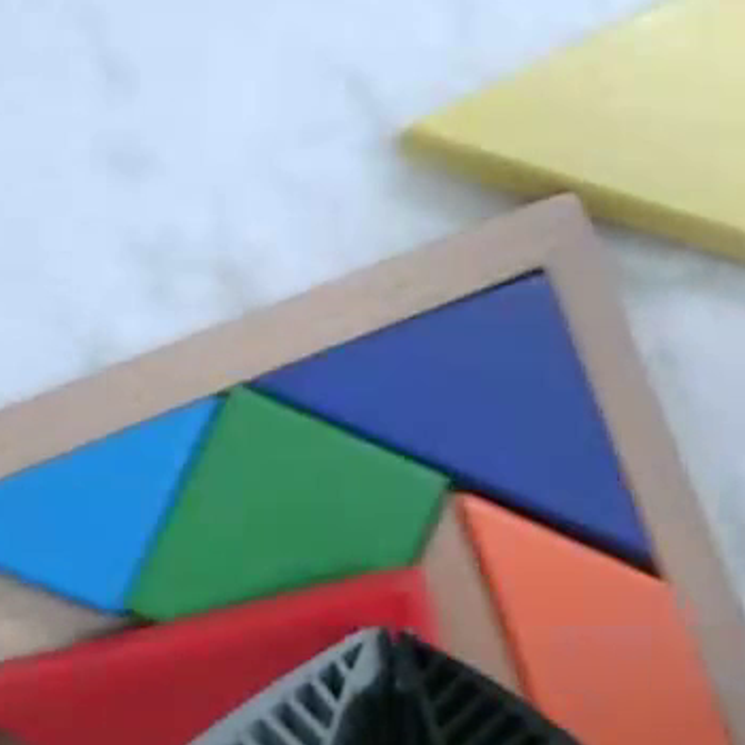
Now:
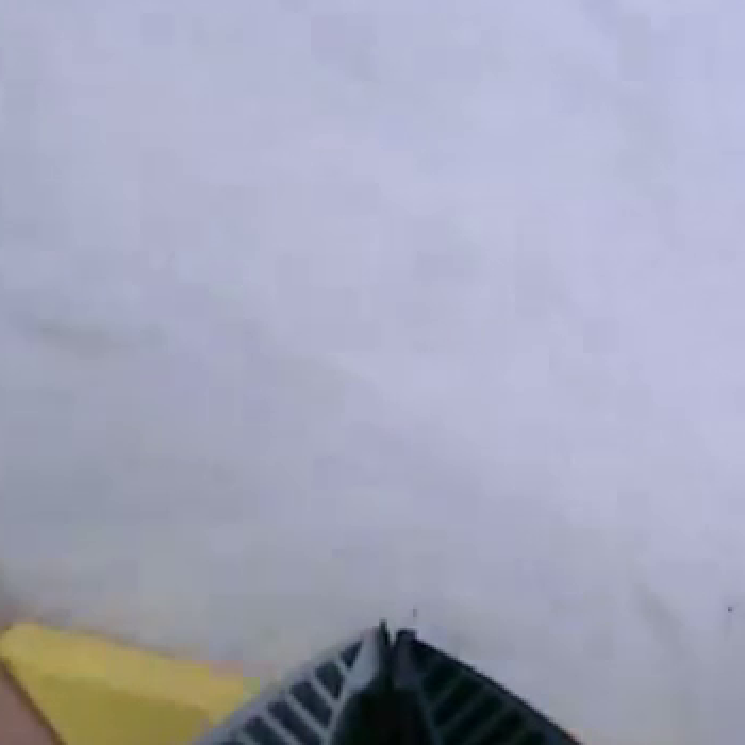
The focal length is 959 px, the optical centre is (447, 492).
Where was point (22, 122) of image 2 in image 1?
out of view
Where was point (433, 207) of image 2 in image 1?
out of view
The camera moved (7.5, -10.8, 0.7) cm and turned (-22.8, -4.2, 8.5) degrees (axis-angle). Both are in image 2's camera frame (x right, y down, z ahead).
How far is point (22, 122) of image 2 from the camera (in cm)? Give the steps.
Same point in image 1: out of view, so can't triangulate
Depth ≈ 10.8 cm
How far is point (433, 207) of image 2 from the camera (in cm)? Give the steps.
Same point in image 1: out of view, so can't triangulate
Depth ≈ 11.1 cm
